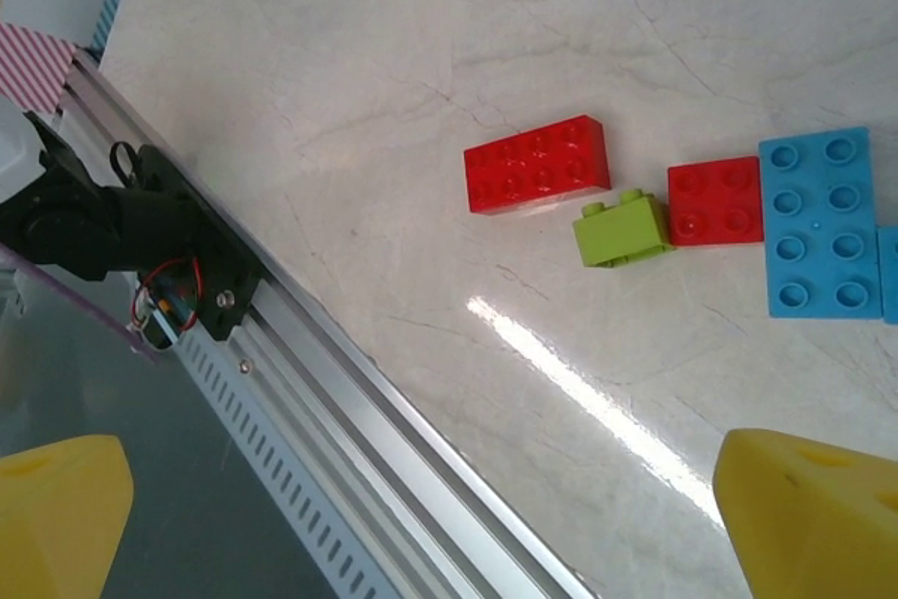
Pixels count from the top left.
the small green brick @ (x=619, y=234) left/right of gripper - right
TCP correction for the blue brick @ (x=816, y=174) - right 13.6 cm / up 0.5 cm
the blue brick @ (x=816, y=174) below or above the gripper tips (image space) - above
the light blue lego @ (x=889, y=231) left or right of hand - right
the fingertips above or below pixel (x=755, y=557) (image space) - above
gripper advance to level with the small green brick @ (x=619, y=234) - 13.8 cm
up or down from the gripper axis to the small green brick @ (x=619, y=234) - down
